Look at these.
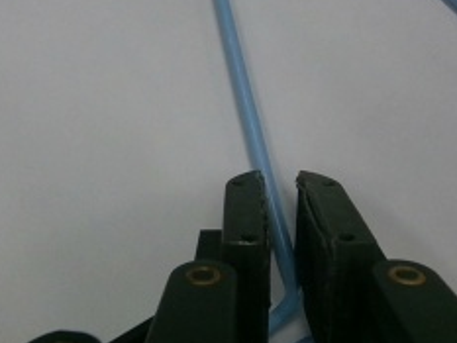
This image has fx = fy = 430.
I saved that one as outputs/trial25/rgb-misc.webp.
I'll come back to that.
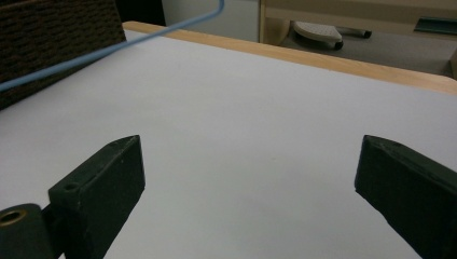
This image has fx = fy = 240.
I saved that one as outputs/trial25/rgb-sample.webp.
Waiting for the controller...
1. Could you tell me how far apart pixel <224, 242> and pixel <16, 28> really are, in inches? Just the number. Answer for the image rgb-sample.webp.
16.5
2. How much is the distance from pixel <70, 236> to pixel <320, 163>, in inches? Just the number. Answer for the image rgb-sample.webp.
9.3
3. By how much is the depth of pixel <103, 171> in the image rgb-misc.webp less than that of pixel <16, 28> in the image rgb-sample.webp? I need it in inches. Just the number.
8.8
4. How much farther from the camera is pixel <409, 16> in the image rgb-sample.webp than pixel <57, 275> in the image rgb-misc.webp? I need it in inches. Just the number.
37.9
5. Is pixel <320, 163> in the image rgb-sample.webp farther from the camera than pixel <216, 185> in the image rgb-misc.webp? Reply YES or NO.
YES
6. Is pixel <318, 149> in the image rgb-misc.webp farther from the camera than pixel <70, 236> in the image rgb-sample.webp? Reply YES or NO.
YES
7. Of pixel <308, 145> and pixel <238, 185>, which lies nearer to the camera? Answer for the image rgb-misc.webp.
pixel <238, 185>
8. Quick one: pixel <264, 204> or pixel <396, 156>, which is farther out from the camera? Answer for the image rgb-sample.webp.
pixel <264, 204>
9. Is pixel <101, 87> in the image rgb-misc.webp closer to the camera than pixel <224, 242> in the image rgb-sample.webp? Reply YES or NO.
YES
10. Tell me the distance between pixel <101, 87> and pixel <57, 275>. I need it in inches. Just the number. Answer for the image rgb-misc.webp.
2.2
